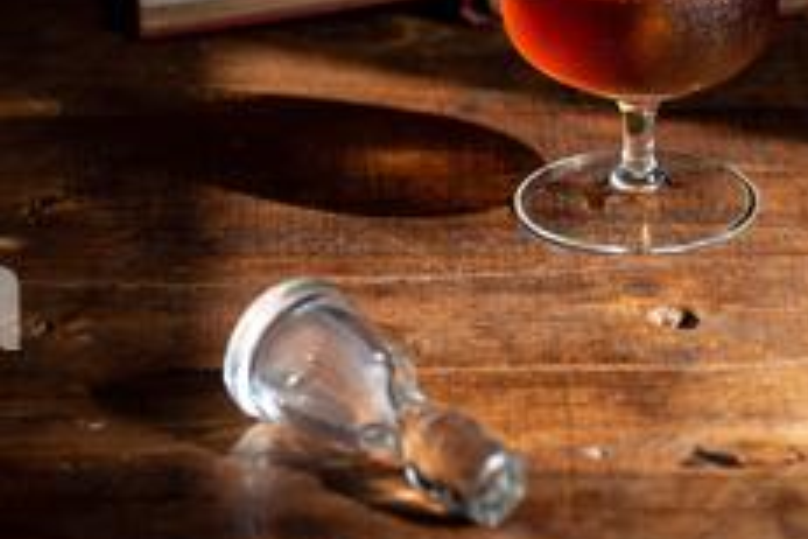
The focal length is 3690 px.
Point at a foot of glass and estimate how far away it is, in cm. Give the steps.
Pixel: (638, 215)
Opposite edges: (515, 204), (757, 204)
Apparent size = 757 - 515 = 242 px
Actual size ~ 7.2 cm
Depth = focal length * actual size / apparent size = 3690 * 7.2 / 242 = 109.8 cm
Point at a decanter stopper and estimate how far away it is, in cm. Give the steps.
Pixel: (365, 400)
Opposite edges: (243, 316), (515, 505)
Apparent size = sqrt((515 - 243)**2 + (505 - 316)**2) = 331 px
Actual size ~ 8.9 cm
Depth = focal length * actual size / apparent size = 3690 * 8.9 / 331 = 99.2 cm
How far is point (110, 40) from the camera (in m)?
1.222
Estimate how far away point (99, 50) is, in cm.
121.3
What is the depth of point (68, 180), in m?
1.123
